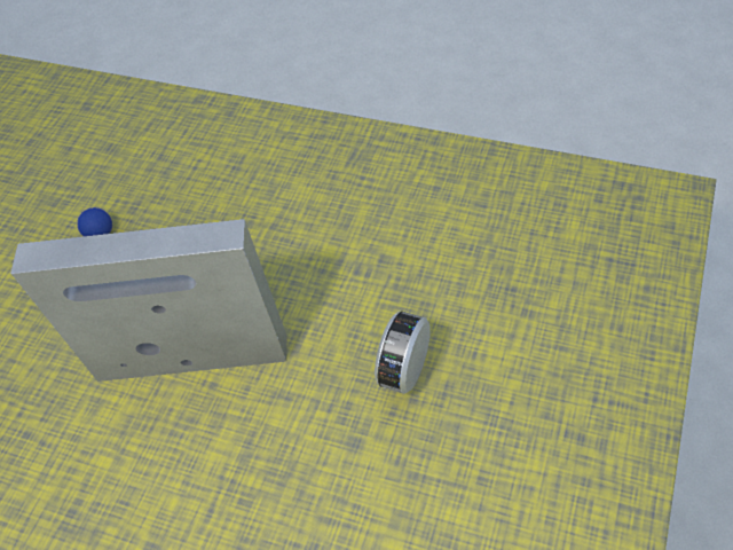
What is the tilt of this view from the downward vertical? 36 deg
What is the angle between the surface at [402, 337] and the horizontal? 7 deg
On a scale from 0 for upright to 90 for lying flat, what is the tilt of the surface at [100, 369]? 0 deg
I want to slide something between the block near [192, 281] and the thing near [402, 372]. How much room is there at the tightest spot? 117mm
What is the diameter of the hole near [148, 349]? 26mm
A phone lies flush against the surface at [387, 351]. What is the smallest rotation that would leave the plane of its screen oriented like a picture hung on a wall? 58 deg
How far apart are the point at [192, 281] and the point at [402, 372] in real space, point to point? 231mm
